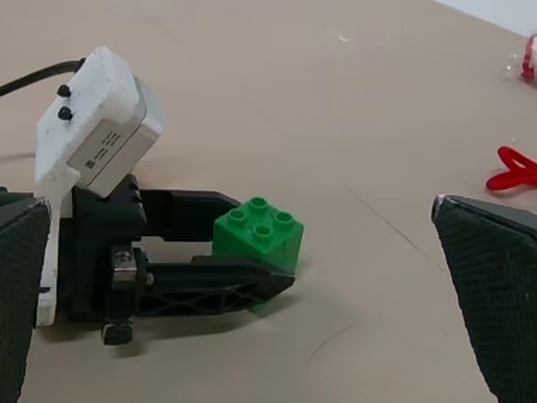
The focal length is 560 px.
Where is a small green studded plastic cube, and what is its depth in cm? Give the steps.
Pixel: (255, 229)
Opposite edges: (217, 221), (299, 241)
Size in the image = sqrt((299 - 217)**2 + (241 - 221)**2) = 84 px
Physical size ~ 3.9 cm
Distance from the camera = focal length * physical size / size in the image = 560 * 3.9 / 84 = 26.0 cm
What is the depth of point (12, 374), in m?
0.08
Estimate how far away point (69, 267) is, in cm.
22.2
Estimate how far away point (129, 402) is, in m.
0.22
